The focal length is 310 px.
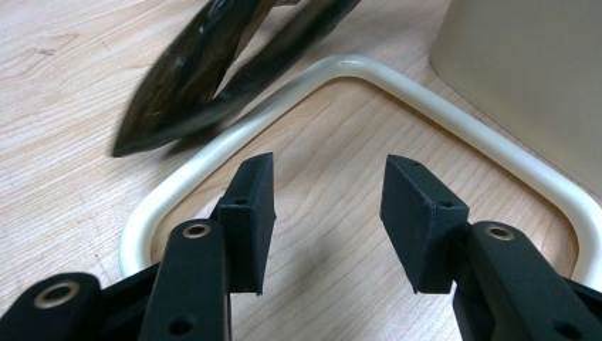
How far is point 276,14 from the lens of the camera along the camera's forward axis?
0.684ft

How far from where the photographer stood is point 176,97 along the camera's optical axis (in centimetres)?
13.2

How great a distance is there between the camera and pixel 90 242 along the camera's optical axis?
0.138 m

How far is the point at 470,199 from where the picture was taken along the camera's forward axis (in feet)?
0.485

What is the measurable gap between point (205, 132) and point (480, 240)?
138 mm

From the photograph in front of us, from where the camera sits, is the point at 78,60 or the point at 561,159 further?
the point at 78,60

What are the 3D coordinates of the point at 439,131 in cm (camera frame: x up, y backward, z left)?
(2.1, -16.6, -7.4)

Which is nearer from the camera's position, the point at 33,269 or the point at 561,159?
the point at 33,269

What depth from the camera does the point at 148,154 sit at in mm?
159

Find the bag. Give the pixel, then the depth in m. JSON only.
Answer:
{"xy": [192, 78], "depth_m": 0.131}

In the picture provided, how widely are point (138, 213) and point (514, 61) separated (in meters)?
0.185

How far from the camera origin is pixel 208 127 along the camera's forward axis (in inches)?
6.55

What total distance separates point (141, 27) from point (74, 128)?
0.272 feet

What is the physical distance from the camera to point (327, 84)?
0.180 metres

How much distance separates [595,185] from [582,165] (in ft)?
0.037

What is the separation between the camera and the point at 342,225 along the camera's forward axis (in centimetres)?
14.2

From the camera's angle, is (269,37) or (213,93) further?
(269,37)

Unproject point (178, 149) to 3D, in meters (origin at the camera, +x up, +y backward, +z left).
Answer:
(0.011, -0.160, 0.064)
